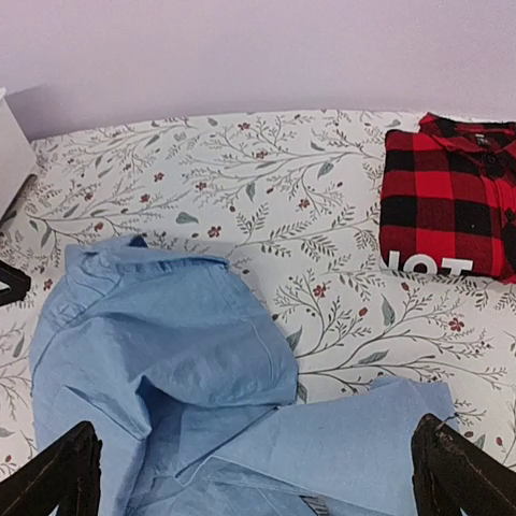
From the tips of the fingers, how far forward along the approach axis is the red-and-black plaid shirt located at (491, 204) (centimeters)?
23.9 centimeters
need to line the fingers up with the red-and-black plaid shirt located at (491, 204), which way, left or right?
right
